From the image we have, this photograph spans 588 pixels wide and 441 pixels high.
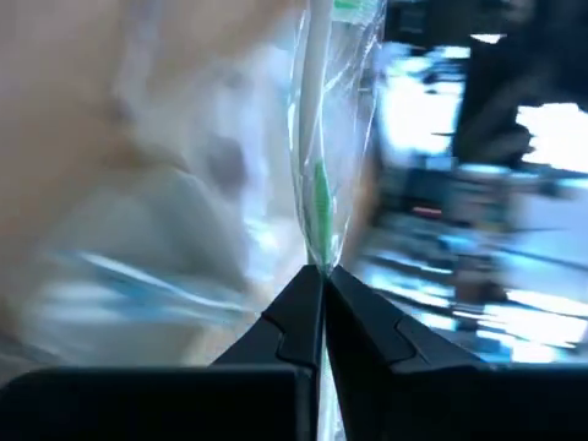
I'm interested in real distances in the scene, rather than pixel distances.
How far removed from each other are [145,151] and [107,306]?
128mm

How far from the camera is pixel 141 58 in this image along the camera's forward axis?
0.309 m

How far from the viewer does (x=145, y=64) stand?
1.027ft

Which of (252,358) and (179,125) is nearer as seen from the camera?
(252,358)

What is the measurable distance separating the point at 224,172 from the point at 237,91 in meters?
0.075

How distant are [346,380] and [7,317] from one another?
0.898 feet

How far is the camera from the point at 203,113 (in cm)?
37.0

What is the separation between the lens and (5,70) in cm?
23.5

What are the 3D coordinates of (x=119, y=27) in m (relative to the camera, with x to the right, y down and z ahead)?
(-0.128, -0.141, 0.288)

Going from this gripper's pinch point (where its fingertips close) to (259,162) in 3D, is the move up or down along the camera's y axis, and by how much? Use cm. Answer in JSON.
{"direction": "up", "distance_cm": 7.2}

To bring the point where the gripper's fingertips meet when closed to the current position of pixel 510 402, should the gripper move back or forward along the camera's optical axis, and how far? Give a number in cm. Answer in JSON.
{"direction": "back", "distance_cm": 7.3}

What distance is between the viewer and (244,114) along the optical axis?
0.348 meters

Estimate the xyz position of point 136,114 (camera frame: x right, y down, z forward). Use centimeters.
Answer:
(-12.5, -8.4, 31.6)

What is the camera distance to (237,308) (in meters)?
0.368

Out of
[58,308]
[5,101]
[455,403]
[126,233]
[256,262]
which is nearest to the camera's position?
[455,403]

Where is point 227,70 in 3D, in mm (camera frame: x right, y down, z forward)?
(-65, -147, 389)

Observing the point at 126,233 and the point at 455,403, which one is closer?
the point at 455,403

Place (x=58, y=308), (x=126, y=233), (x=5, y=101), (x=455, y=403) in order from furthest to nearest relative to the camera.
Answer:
(x=126, y=233), (x=58, y=308), (x=5, y=101), (x=455, y=403)

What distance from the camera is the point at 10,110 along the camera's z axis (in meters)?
0.242

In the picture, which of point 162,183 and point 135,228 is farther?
point 135,228

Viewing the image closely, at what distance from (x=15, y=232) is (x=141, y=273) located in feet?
0.287

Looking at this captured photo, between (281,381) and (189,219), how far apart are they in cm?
30.7

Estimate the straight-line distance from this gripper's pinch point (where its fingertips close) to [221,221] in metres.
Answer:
0.212

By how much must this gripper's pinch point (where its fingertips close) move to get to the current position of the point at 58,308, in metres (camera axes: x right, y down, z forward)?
(-0.175, 0.044, 0.168)

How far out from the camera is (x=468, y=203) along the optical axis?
3.356 m

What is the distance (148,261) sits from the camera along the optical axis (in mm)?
353

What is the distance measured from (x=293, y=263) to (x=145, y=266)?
0.525 feet
